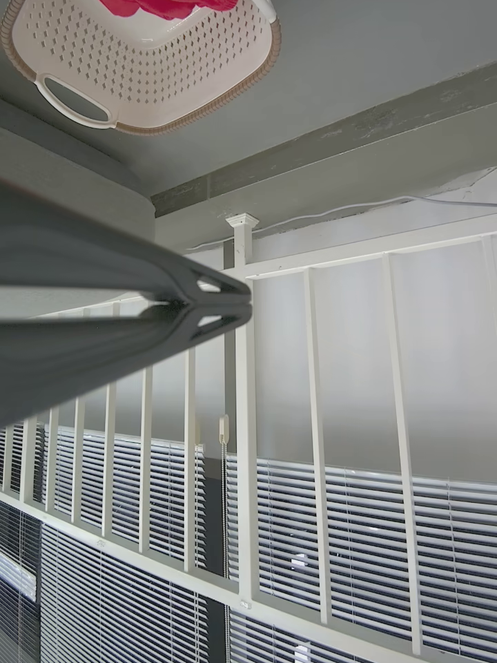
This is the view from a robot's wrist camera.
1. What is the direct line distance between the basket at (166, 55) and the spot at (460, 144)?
58.3 cm
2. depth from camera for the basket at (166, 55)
46.7 cm
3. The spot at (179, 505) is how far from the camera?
116.5 cm
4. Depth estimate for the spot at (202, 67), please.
43.6 cm
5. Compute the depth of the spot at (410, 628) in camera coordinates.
74.5 cm
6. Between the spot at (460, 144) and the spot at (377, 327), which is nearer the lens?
the spot at (460, 144)
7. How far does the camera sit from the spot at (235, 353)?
118.5 cm
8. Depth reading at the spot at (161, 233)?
108.3 cm
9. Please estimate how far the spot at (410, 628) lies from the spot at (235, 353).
80.5 cm
